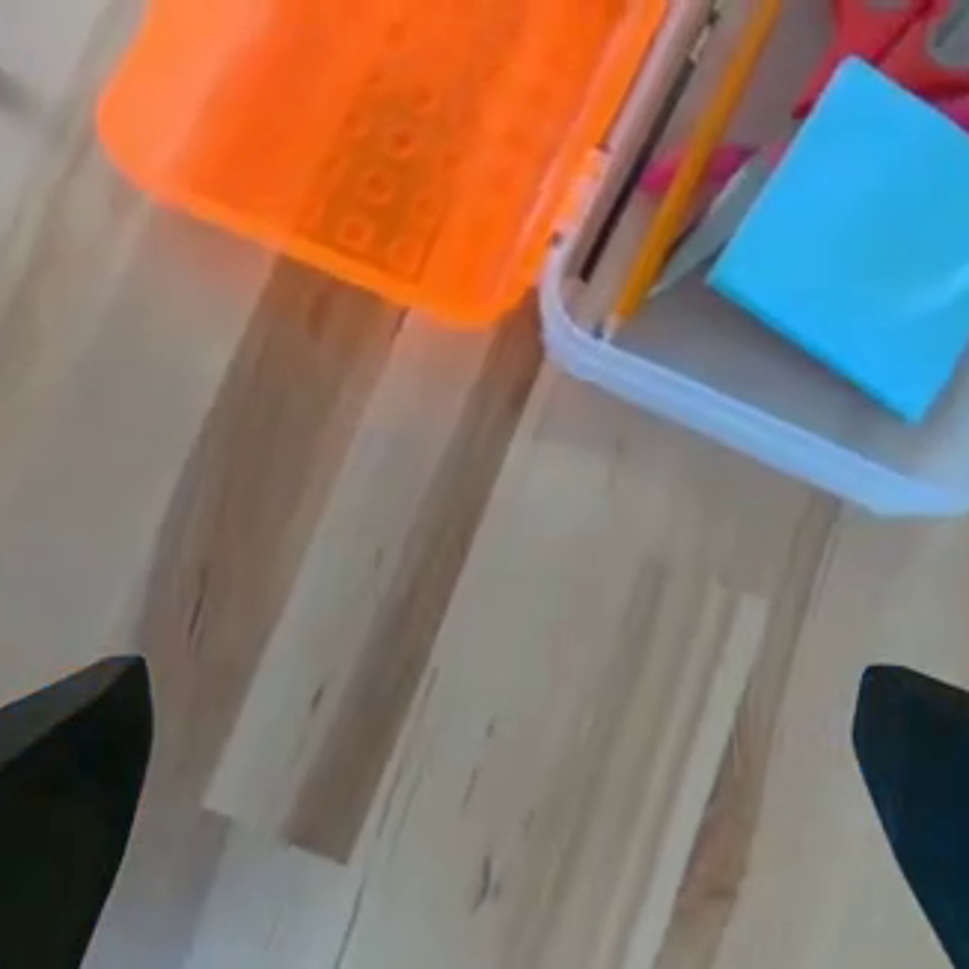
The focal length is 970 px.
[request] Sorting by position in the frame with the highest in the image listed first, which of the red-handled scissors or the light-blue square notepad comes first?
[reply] the red-handled scissors
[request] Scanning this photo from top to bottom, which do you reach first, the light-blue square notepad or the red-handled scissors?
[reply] the red-handled scissors
